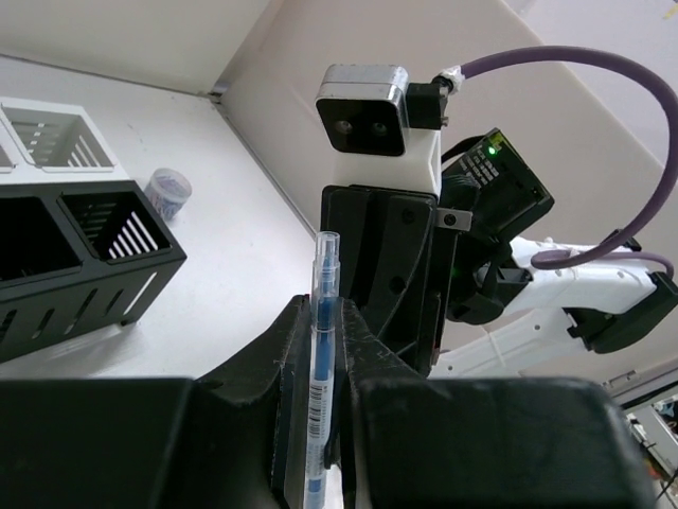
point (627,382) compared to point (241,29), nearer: point (627,382)
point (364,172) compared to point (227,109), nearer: point (364,172)
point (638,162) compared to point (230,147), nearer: point (638,162)
